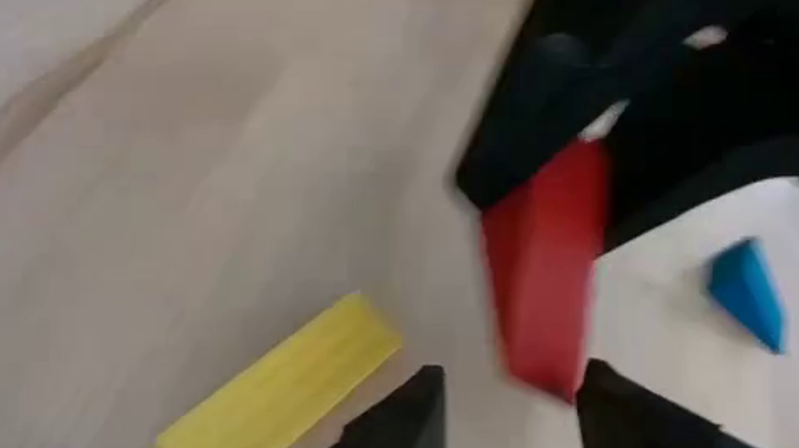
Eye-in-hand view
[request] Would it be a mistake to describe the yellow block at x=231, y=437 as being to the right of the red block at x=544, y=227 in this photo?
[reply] yes
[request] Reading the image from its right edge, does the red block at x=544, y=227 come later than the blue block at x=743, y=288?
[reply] yes
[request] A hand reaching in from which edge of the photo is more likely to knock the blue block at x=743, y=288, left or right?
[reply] right
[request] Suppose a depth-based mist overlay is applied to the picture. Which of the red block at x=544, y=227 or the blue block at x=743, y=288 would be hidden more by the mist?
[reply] the blue block
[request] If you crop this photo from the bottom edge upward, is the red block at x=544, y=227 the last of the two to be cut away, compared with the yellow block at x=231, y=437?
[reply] yes
